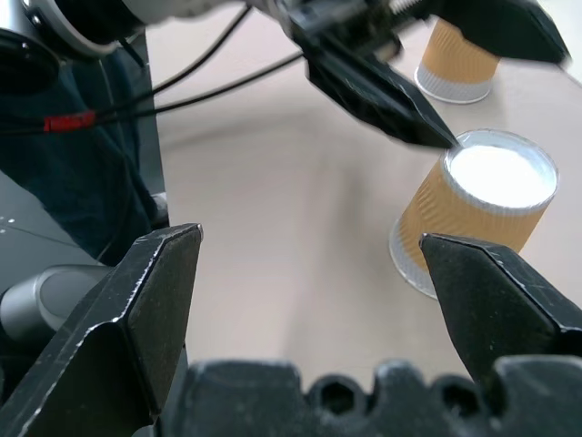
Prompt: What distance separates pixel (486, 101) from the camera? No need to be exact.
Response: approximately 0.32 m

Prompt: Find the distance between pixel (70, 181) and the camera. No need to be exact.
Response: approximately 0.65 m

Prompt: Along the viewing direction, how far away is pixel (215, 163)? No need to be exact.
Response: approximately 0.28 m

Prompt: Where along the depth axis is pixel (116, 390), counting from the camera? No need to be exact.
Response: approximately 0.06 m

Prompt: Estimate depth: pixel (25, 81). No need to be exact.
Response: approximately 0.24 m

